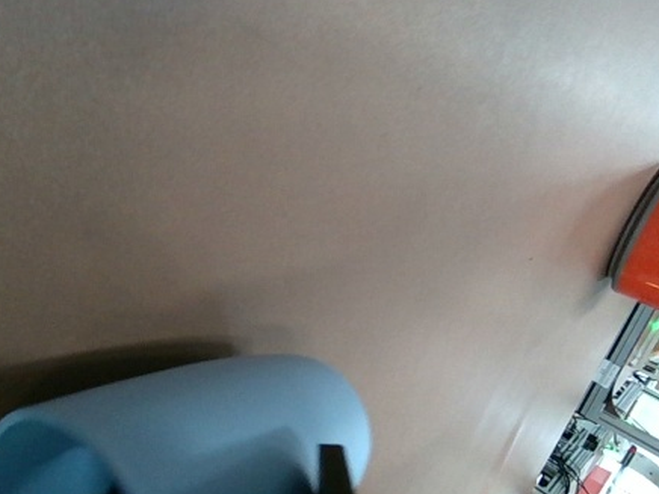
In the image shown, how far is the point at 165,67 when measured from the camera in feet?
0.463

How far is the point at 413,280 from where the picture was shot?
31.5 cm

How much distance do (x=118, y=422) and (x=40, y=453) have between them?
0.041 metres

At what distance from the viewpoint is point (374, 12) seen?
0.196 m

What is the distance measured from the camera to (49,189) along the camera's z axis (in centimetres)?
12.9

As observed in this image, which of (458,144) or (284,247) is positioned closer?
(284,247)

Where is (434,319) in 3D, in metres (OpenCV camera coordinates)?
(0.064, 0.045, 0.368)

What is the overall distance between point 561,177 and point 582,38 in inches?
4.54

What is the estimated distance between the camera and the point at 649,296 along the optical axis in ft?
2.529

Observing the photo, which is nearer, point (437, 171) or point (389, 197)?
point (389, 197)

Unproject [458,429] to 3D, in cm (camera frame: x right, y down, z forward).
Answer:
(11.9, 17.0, 54.8)

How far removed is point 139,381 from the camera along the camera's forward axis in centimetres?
15.1

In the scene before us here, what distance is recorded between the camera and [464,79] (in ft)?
0.871

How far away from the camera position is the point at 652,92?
0.555 metres

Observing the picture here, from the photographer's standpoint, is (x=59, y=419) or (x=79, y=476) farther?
(x=79, y=476)

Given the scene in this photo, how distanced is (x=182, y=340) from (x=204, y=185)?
0.054 metres

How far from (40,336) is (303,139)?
0.101 metres

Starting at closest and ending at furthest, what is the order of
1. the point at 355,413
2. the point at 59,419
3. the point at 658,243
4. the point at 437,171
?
1. the point at 59,419
2. the point at 355,413
3. the point at 437,171
4. the point at 658,243

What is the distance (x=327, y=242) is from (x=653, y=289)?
2.159ft

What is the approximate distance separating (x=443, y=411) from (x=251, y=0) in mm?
394

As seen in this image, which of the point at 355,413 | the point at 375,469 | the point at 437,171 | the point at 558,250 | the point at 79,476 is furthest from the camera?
the point at 558,250

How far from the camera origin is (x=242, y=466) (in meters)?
0.134

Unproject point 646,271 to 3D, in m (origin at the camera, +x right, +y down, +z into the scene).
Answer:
(0.384, 0.031, 0.748)
